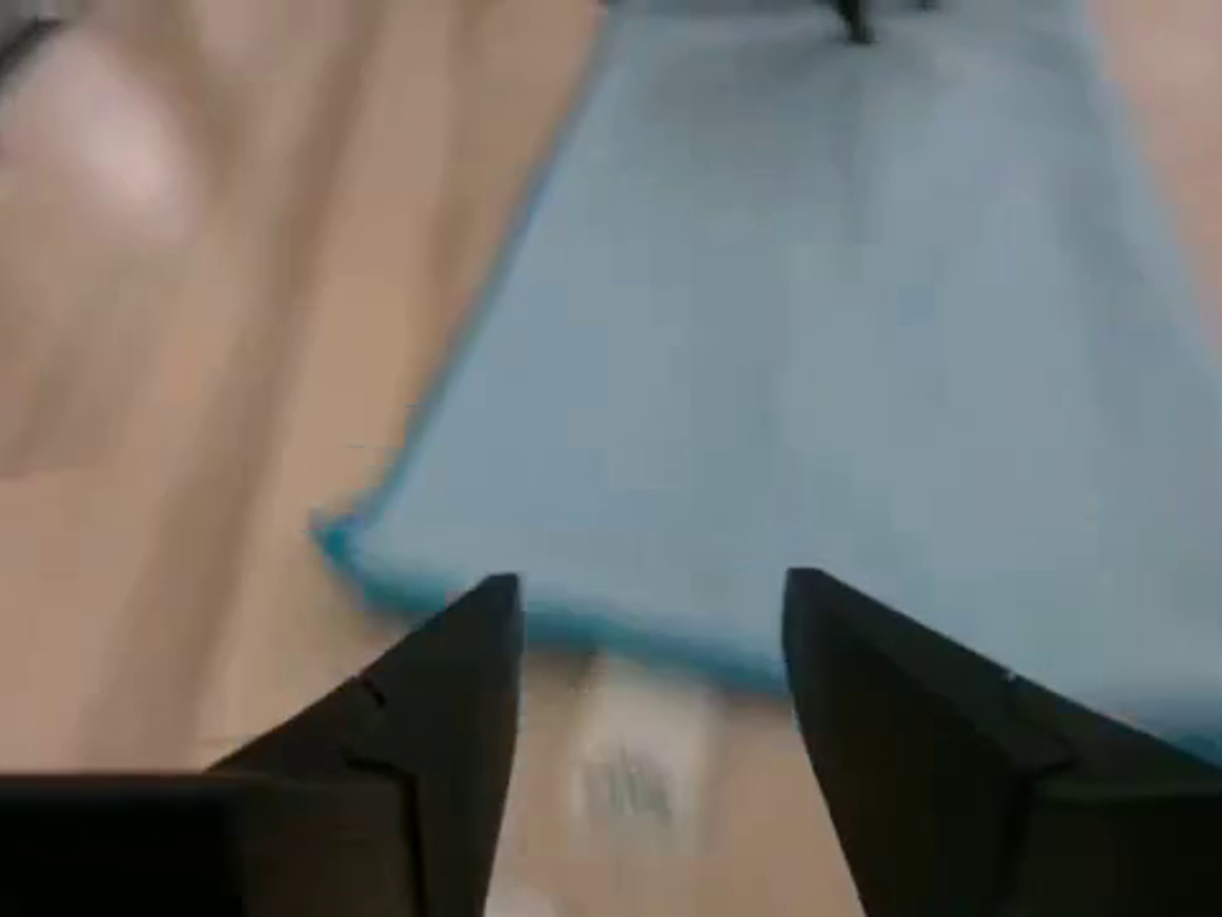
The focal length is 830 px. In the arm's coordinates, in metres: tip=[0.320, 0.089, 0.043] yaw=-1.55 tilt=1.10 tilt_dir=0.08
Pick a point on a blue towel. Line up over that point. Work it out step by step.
Blue towel: at (836, 355)
Going straight down, the gripper lands at: (665, 781)
Gap right in the picture ≈ 0.054 m
Gap up in the picture ≈ 0.114 m
Picture right, in the arm's axes = (cos(yaw), sin(yaw)) = (cos(-1.55), sin(-1.55)) = (0.021, -1.000)
Picture up, in the arm's axes = (-sin(yaw), cos(yaw)) = (1.000, 0.021)
Move = gap right × picture right + gap up × picture up = 0.054 × (0.021, -1.000) + 0.114 × (1.000, 0.021) = (0.115, -0.052) m
New position = tip + move = (0.320, 0.089) + (0.115, -0.052) = (0.435, 0.037) m
Distance to move = √(0.115² + (-0.052)²) = 0.126 m
Already lined up (within 0.02 m)? 0.126 ≥ 0.02, so no
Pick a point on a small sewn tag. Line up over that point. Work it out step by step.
Small sewn tag: at (650, 711)
Going straight down, the gripper lands at: (665, 781)
Gap right in the picture ≈ -0.003 m
Gap up in the picture ≈ 0.013 m
Picture right, in the arm's axes = (cos(yaw), sin(yaw)) = (cos(-1.55), sin(-1.55)) = (0.021, -1.000)
Picture up, in the arm's axes = (-sin(yaw), cos(yaw)) = (1.000, 0.021)
Move = gap right × picture right + gap up × picture up = -0.003 × (0.021, -1.000) + 0.013 × (1.000, 0.021) = (0.013, 0.003) m
New position = tip + move = (0.320, 0.089) + (0.013, 0.003) = (0.333, 0.092) m
Distance to move = √(0.013² + 0.003²) = 0.013 m
Already lined up (within 0.02 m)? 0.013 < 0.02, so yes
